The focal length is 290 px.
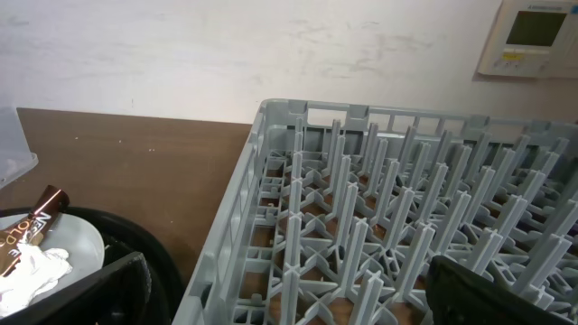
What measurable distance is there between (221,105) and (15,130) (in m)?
0.327

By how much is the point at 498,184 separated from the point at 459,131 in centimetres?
11.4

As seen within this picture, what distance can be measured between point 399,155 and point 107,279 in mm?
464

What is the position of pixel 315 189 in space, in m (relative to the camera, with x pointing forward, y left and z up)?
(0.420, -0.042, -0.039)

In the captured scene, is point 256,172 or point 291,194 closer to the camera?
point 291,194

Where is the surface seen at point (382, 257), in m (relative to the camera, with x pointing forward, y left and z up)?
(0.305, -0.100, -0.100)

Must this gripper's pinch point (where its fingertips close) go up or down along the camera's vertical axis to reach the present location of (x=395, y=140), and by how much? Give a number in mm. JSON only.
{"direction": "up", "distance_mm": 70}

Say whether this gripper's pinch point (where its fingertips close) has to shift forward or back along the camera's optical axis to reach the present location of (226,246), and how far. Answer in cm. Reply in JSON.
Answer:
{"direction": "forward", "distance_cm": 12.5}

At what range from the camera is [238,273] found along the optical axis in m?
0.262

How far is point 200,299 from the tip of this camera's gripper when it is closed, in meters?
0.103

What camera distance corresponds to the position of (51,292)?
258mm

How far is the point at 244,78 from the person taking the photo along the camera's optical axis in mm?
582

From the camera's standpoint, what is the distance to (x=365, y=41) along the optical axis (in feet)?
1.781

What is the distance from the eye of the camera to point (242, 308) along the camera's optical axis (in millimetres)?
243

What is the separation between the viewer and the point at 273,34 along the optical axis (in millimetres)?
542

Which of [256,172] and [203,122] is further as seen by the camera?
[203,122]

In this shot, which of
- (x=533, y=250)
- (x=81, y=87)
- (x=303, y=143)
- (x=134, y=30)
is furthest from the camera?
(x=81, y=87)

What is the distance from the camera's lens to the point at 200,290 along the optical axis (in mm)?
176

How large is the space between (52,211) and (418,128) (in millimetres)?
491

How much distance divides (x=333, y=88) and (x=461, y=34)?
24.8 cm

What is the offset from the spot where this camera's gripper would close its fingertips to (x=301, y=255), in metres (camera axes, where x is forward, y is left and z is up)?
(0.213, -0.016, -0.063)

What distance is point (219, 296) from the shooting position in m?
0.205

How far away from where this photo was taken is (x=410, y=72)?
22.32 inches

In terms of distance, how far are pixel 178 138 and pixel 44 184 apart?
0.702 ft

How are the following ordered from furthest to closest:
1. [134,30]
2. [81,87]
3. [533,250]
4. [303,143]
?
[81,87]
[134,30]
[303,143]
[533,250]

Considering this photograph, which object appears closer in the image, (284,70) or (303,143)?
(303,143)

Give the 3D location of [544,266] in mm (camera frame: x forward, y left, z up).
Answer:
(242, -215, -88)
